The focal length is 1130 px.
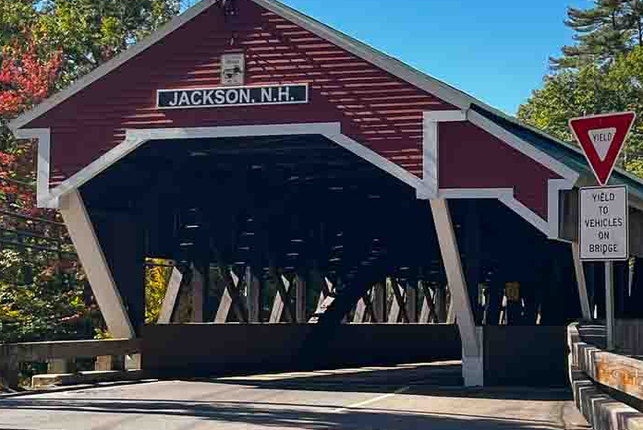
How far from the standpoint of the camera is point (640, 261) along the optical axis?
88.7 ft

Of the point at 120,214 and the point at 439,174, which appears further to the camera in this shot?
the point at 120,214

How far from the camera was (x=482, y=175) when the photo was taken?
22261 millimetres

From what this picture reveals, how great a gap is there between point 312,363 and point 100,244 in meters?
10.4

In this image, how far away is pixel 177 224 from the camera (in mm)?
30158

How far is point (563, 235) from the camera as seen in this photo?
21714mm

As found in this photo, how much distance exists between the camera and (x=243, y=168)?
28673 mm

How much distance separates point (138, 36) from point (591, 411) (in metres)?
54.3

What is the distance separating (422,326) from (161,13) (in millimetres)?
27832

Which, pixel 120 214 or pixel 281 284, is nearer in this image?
pixel 120 214

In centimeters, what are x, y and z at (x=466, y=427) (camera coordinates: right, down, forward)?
(183, 270, 1438)

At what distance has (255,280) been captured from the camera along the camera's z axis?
3304 centimetres

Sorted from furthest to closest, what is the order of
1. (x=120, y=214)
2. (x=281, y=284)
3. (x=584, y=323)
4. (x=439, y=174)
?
(x=281, y=284) > (x=120, y=214) > (x=439, y=174) > (x=584, y=323)

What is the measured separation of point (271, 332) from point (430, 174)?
11.1m

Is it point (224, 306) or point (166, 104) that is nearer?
point (166, 104)

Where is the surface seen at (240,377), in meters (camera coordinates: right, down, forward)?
(-1.84, 3.71, 25.92)

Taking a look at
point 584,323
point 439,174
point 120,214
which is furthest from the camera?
point 120,214

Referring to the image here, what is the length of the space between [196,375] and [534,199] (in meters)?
9.58

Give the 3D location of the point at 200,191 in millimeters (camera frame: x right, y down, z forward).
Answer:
(-3069, -601, 28997)

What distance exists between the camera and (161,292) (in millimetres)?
49453

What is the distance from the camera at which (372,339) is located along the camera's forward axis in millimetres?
40027

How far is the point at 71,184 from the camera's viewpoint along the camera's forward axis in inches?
973

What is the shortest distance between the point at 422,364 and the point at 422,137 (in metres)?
19.2
